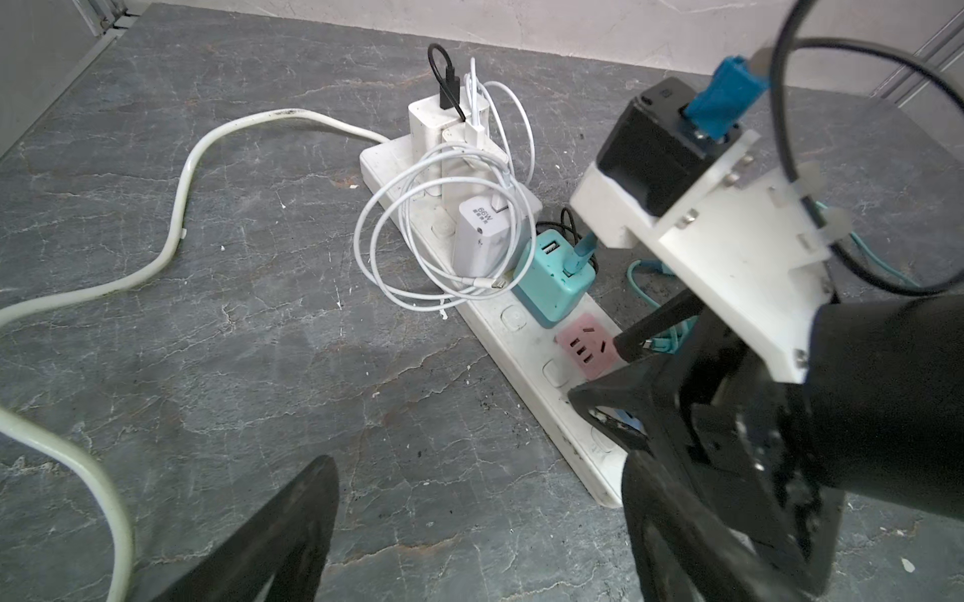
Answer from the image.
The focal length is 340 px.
**Question:** Which way must the teal plug seen at (550, 291) move, left or right in the image, to line up with the gripper? Answer in JSON.
**Answer:** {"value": "left"}

**Question:** To line up with the power strip seen at (523, 349), should the gripper sidestep left or right? Answer in JSON.
**Answer:** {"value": "right"}

